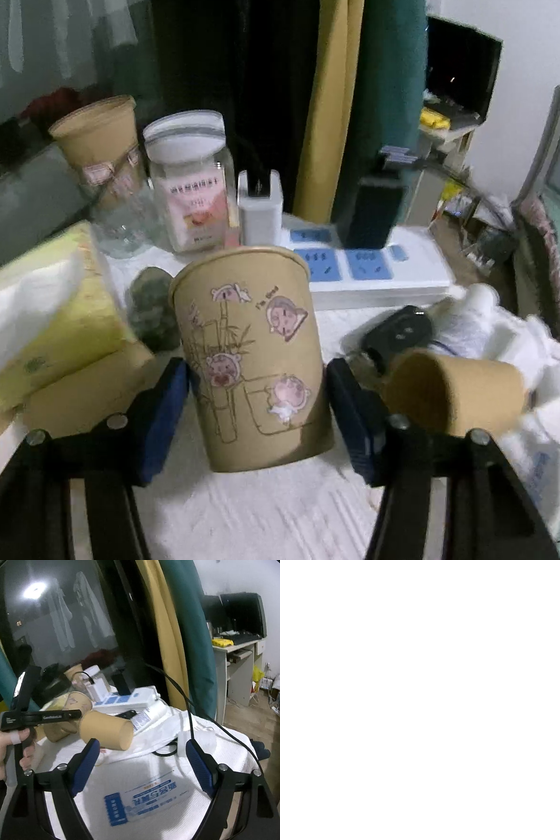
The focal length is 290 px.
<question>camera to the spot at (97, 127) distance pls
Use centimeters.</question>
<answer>16.8 centimeters.</answer>
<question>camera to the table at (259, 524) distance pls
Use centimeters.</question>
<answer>12.7 centimeters.</answer>
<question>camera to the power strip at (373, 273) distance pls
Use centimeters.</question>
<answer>22.0 centimeters.</answer>
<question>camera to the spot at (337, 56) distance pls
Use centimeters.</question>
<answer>45.4 centimeters.</answer>
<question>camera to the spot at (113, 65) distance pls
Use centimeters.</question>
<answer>57.0 centimeters.</answer>
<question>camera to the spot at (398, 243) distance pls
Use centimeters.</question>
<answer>24.3 centimeters.</answer>
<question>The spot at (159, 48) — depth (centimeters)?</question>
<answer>55.6 centimeters.</answer>
